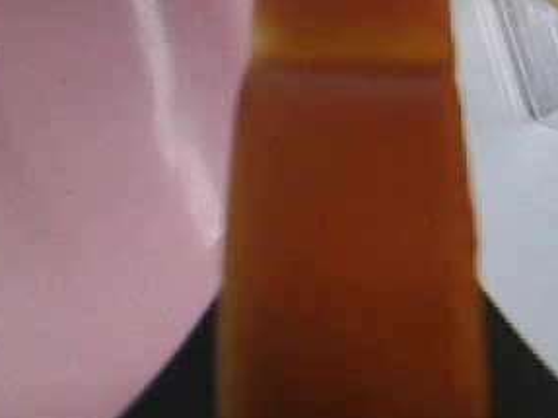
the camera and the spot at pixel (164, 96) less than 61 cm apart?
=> yes
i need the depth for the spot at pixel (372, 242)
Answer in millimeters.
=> 69 mm.
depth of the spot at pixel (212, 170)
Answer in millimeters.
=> It's about 293 mm away.
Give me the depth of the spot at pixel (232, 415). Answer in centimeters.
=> The spot at pixel (232, 415) sits about 7.0 cm away.
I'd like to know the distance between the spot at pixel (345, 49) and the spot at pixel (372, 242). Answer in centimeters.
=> Just about 1.8 cm.
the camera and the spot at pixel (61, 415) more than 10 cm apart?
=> yes
